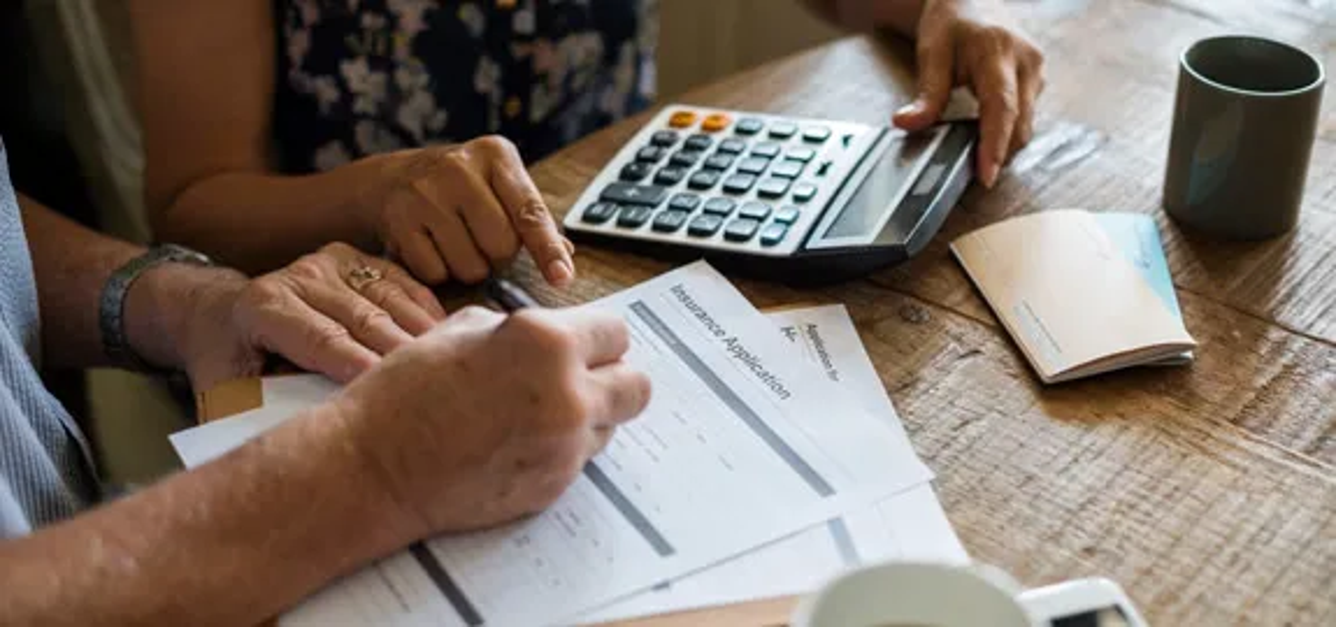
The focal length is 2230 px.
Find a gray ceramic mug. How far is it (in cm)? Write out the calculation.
Location: (1241, 135)
Opposite edges: (1223, 235), (1258, 38)
Span in pixels = sqrt((1258 - 1223)**2 + (235 - 38)**2) = 200 px
Real span ~ 9.4 cm
Depth = focal length * real span / span in pixels = 2230 * 9.4 / 200 = 104.8 cm
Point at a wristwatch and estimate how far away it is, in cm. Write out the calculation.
Location: (119, 300)
Opposite edges: (105, 351), (166, 244)
Span in pixels = sqrt((166 - 105)**2 + (351 - 244)**2) = 123 px
Real span ~ 5.9 cm
Depth = focal length * real span / span in pixels = 2230 * 5.9 / 123 = 107.0 cm
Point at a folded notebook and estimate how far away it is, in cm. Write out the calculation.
Location: (1079, 291)
Opposite edges: (956, 240), (1195, 342)
Span in pixels = sqrt((1195 - 956)**2 + (342 - 240)**2) = 260 px
Real span ~ 11.8 cm
Depth = focal length * real span / span in pixels = 2230 * 11.8 / 260 = 101.2 cm
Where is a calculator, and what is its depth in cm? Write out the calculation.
Location: (774, 193)
Opposite edges: (579, 198), (970, 179)
Span in pixels = sqrt((970 - 579)**2 + (198 - 179)**2) = 391 px
Real span ~ 18.6 cm
Depth = focal length * real span / span in pixels = 2230 * 18.6 / 391 = 106.1 cm
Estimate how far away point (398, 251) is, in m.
1.041
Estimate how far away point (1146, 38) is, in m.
1.243
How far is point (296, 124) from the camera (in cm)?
125.0
